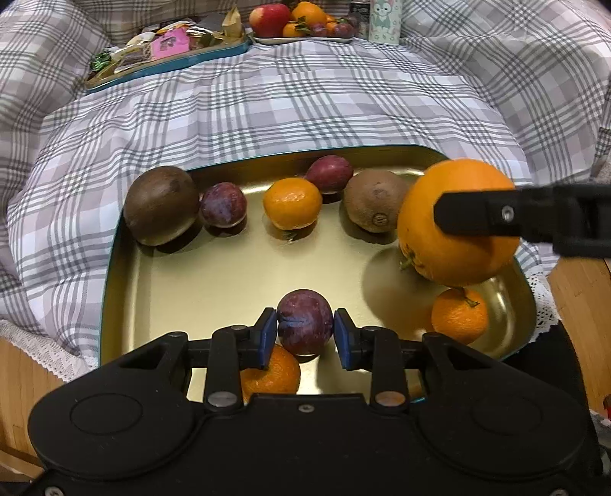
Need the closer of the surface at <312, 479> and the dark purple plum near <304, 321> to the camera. the surface at <312, 479>
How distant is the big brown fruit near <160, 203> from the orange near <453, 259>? about 19.0 cm
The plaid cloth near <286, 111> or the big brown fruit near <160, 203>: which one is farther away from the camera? the plaid cloth
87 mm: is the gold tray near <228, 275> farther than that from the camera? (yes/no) yes
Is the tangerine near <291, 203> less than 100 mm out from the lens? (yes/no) no
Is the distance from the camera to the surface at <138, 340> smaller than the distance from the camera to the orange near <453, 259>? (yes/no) no
